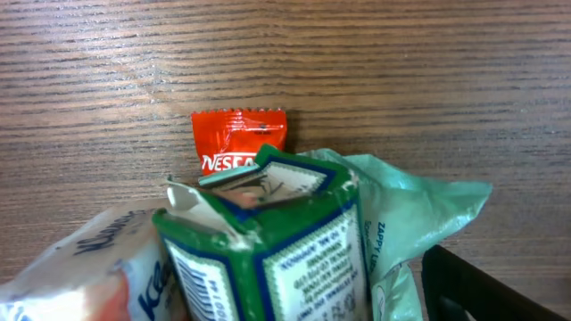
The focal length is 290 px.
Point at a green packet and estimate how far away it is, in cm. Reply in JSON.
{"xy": [260, 232], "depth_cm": 4.7}
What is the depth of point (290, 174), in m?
0.064
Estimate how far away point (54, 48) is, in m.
0.105
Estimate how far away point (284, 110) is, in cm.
10.9
